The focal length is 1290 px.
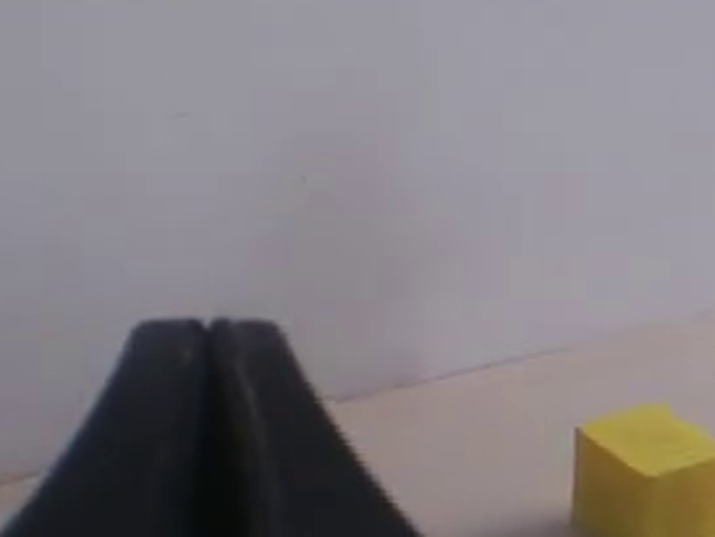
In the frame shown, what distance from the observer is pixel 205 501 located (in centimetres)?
9.9

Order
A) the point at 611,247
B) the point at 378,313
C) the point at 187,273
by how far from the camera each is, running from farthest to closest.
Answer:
the point at 611,247 > the point at 378,313 > the point at 187,273

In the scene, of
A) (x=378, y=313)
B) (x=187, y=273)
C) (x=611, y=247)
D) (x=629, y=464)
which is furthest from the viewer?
(x=611, y=247)

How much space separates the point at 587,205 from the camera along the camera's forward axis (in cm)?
94.7

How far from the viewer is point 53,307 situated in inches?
30.76

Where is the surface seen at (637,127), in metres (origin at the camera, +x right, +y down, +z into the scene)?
(0.198, -0.102, 0.942)

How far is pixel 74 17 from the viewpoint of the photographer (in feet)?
2.349

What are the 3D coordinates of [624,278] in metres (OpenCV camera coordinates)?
(0.194, 0.005, 0.989)

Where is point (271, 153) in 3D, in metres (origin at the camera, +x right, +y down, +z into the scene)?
(-0.054, -0.072, 0.811)

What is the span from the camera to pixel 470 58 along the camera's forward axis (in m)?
0.854

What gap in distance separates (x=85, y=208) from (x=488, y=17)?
29.3cm

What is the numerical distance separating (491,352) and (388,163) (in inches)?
6.96

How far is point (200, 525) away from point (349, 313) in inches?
31.00

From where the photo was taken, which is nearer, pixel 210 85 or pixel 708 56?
pixel 210 85

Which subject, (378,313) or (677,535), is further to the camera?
(378,313)

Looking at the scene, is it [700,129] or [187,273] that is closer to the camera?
[187,273]

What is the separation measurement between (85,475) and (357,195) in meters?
0.767

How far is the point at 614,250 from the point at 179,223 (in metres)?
0.343

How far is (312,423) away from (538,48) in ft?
2.636

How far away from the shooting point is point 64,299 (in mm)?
782

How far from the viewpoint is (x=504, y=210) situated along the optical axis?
0.914 m

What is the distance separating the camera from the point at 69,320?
2.589 ft

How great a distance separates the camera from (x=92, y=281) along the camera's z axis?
30.97 inches
